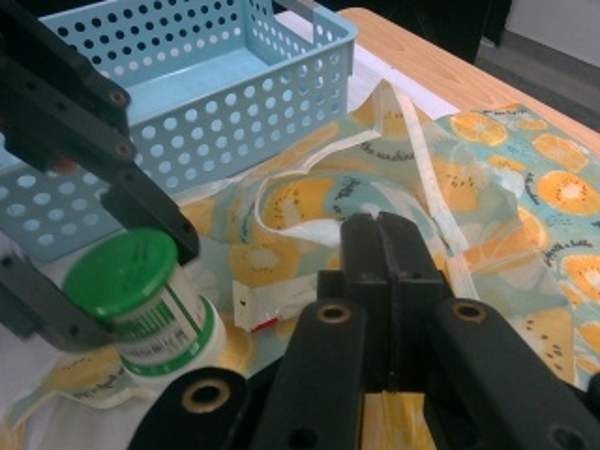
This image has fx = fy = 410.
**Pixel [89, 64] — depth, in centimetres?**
about 15.8 cm

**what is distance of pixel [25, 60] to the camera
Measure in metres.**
about 0.153 m

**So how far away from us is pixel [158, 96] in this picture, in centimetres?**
about 43.2 cm

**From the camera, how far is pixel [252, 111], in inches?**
about 12.0 in

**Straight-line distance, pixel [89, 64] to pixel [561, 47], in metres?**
about 1.842 m

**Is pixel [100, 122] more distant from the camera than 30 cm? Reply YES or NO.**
NO

